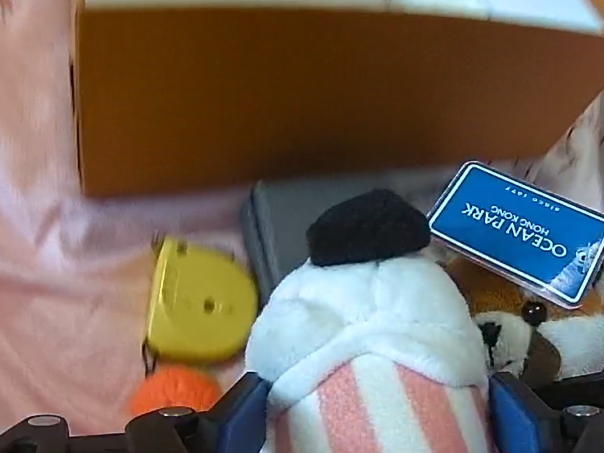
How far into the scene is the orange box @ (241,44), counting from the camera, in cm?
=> Roughly 22.1 cm.
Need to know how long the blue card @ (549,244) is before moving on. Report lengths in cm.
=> My estimate is 6.2 cm.
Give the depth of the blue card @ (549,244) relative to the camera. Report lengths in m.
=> Roughly 0.203 m.
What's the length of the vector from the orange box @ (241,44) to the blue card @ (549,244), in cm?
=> I get 13.9 cm.
